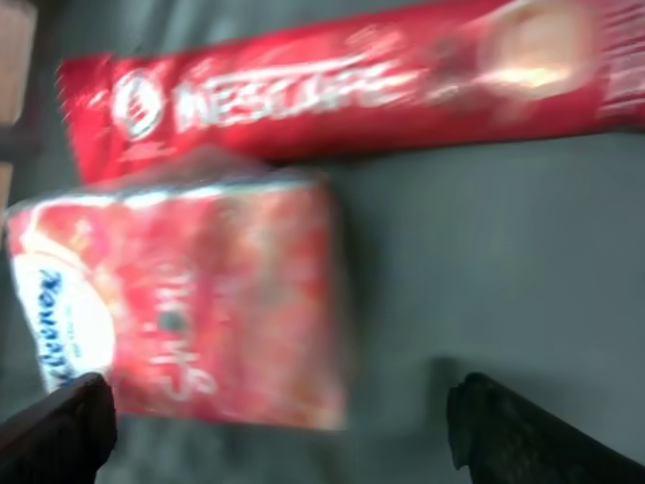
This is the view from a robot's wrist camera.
Operator: tool tip to the red-and-white packet at (x=171, y=260), distance please
In centimetres, please.
Robot: 3.8 centimetres
